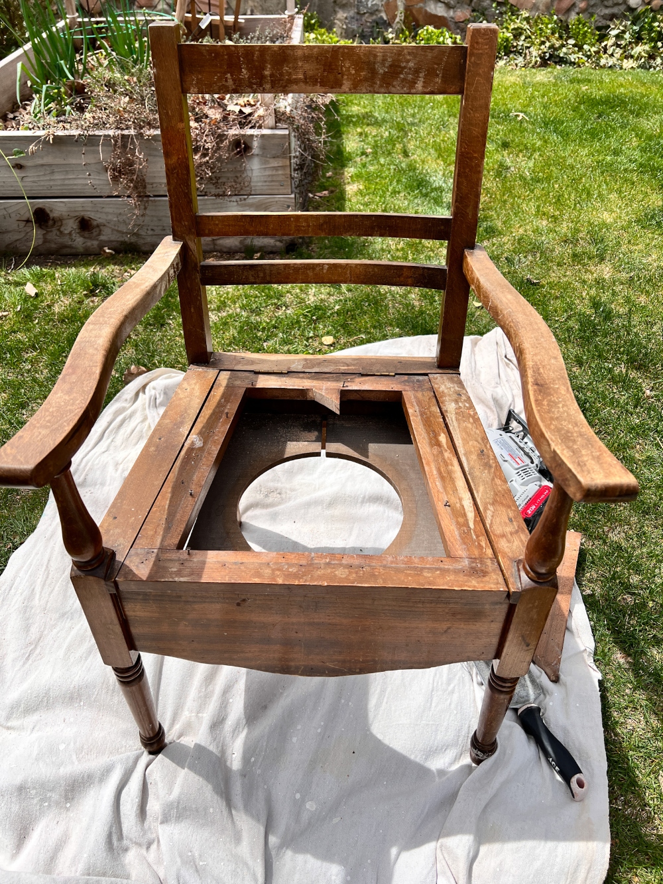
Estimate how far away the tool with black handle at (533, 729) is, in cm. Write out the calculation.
Edge pixels: (477, 661), (582, 799)
Actual size ≈ 38.5 cm
Apparent size = √((582 − 477)² + (799 − 661)²) = 173 px
Focal length ≈ 660 px
Depth = focal length × actual size ÷ apparent size = 660 × 38.5 ÷ 173 = 146.9 cm
